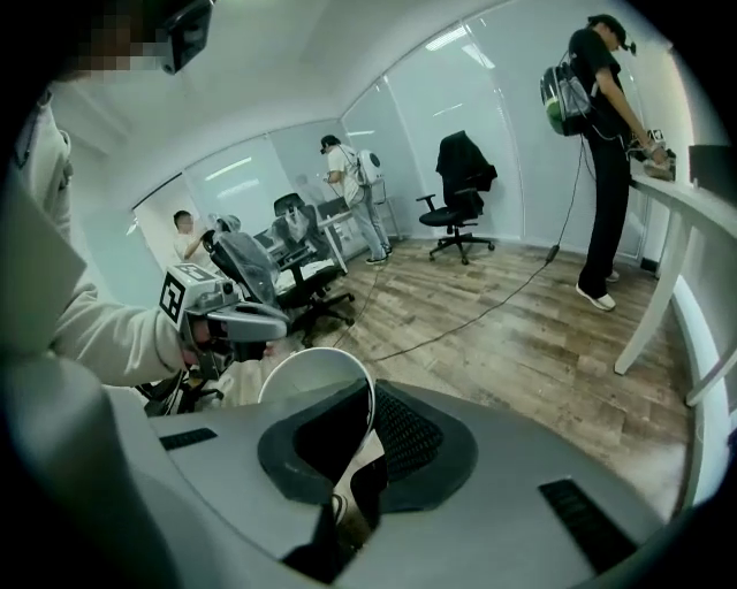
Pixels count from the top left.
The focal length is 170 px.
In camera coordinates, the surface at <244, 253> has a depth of 3.2 feet.
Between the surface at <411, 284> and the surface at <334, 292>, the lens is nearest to the surface at <411, 284>.
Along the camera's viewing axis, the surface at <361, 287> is 6.1 feet out.
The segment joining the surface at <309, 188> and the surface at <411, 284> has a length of 7.1 feet.
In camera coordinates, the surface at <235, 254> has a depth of 3.0 feet.
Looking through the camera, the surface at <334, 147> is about 5.1 feet away.
